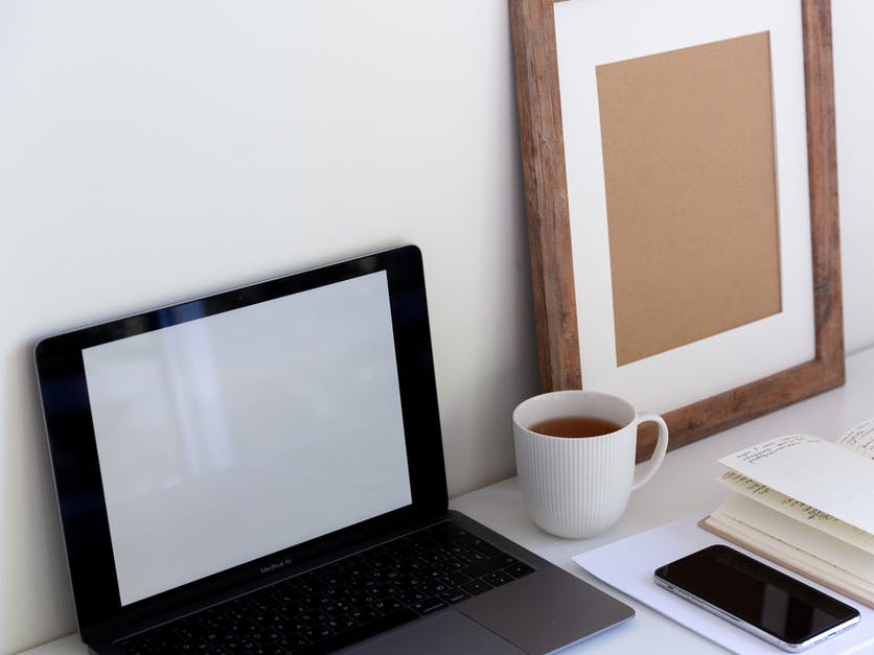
Input: Any idea how far the smartphone at (757, 599) is from the kraft paper insert at (689, 193)?
[a] 2.1 ft
[b] 1.1 ft
Output: b
Input: Any idea how far the hot drink at (575, 426) is from the ceramic mug at (579, 460)?
[a] 0.7 ft
[b] 0.2 ft
[c] 0.4 ft
Output: b
Input: Check whether the width of the ceramic mug at (579, 460) is under 0.2 ft.
[a] Yes
[b] No
Output: b
Input: What is the real-world size of the smartphone at (757, 599) at its longest?
[a] 0.6 ft
[b] 0.4 ft
Output: b
